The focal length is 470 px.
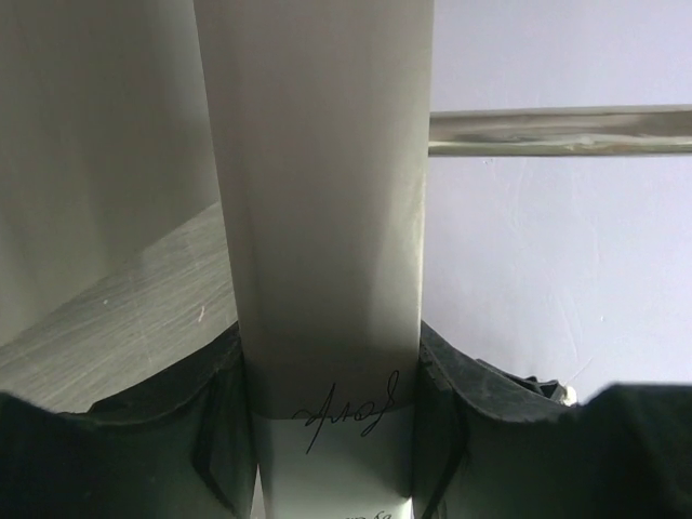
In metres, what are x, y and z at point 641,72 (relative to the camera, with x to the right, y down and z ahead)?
(0.351, -0.221, 0.555)

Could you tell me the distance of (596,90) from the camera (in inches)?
22.46

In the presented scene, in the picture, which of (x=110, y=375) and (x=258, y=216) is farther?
(x=110, y=375)

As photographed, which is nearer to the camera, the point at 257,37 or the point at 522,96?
the point at 257,37

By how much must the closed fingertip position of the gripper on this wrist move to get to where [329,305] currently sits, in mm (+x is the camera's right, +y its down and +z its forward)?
(1, -10, -56)

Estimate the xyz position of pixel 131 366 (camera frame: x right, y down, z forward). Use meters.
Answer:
(-0.128, 0.064, 0.276)

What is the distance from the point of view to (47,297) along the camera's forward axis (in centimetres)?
13.7

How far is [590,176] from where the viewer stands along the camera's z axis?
1.956 feet

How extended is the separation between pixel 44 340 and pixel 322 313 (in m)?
0.186

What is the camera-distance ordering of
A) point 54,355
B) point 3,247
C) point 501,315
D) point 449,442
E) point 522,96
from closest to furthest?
point 449,442, point 3,247, point 54,355, point 522,96, point 501,315

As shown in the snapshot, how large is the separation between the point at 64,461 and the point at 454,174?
630 millimetres

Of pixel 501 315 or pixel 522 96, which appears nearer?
pixel 522 96

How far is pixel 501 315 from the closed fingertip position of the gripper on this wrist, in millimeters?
569

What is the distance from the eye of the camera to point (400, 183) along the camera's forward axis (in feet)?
0.288

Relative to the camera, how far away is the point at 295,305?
9.3 cm

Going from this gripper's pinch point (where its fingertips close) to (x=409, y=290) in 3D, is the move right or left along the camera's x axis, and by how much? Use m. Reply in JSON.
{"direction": "right", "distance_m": 0.018}

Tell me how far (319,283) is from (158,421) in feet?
0.133

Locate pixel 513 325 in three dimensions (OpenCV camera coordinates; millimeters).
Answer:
(238, 95, 669)

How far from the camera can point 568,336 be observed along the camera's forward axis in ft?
2.148

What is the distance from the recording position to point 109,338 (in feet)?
0.845

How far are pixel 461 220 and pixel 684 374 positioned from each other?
1.200 feet

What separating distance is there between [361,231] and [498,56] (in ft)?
1.923

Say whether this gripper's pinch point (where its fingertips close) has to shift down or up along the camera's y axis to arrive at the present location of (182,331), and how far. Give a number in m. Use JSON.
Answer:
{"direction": "down", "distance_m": 0.032}

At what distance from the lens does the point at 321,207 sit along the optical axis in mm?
86

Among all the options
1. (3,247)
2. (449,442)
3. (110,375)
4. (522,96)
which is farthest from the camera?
(522,96)

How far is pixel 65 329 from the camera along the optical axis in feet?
0.747
